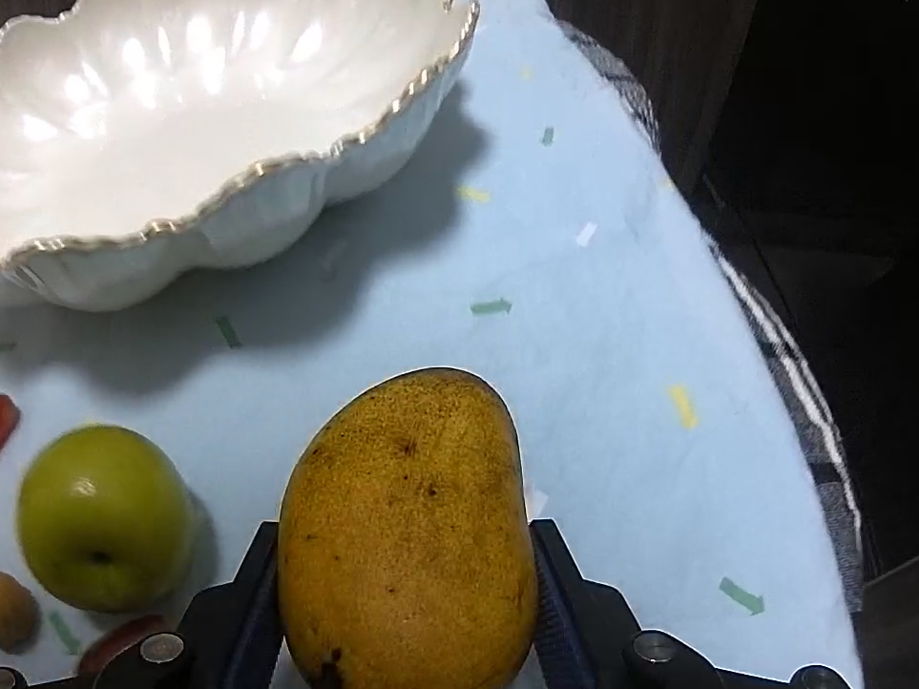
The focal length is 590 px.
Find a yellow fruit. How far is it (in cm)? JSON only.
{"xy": [405, 556], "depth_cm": 8.8}
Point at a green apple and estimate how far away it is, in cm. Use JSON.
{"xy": [102, 513], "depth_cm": 11.6}
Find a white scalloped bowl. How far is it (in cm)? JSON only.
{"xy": [182, 121], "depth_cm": 26.8}
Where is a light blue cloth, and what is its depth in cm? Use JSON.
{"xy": [537, 207], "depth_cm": 22.2}
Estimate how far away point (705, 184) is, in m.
0.724
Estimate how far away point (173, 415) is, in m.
0.176
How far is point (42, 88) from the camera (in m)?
0.262
